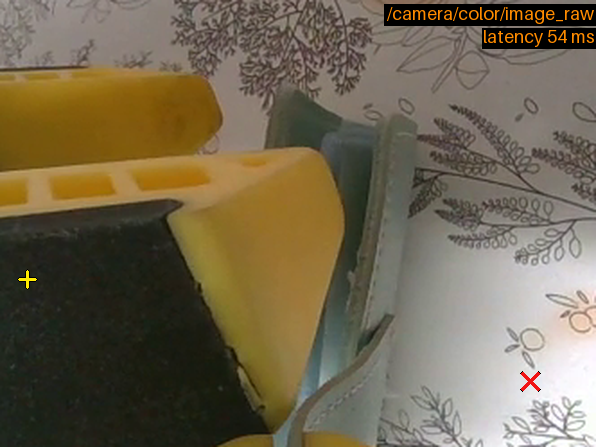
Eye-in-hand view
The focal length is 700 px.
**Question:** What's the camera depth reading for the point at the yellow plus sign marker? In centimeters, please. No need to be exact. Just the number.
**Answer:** 8

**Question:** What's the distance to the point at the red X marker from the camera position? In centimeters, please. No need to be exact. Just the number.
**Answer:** 18

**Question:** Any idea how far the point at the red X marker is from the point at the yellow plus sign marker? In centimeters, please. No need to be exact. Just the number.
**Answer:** 14

